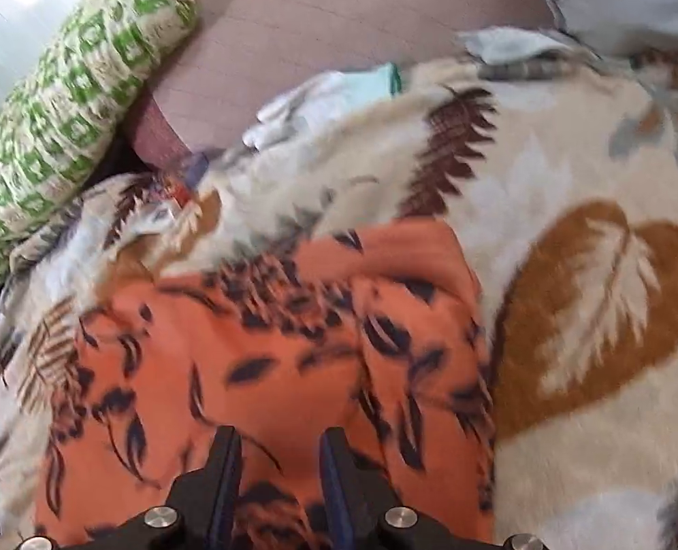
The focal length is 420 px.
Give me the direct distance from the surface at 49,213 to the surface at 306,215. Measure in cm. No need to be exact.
38 centimeters

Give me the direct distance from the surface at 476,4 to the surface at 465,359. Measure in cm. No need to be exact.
36 centimeters

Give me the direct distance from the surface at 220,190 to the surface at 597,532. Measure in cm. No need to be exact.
39 centimeters

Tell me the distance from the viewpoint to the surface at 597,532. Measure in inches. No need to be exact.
5 inches

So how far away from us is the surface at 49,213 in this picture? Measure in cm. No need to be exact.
45 centimeters

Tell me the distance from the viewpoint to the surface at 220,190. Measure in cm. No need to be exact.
38 centimeters

